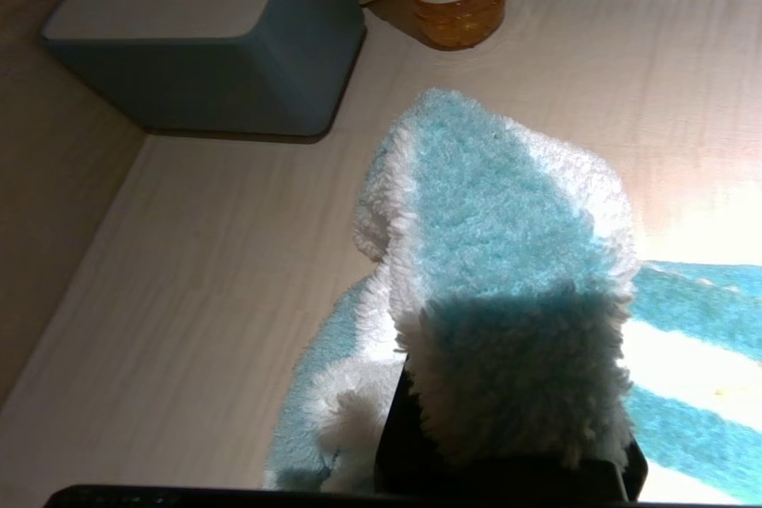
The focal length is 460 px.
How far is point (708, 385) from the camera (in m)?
0.212
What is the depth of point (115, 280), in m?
0.308
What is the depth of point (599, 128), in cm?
27.6
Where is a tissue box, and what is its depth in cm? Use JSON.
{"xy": [202, 64], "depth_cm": 25.7}
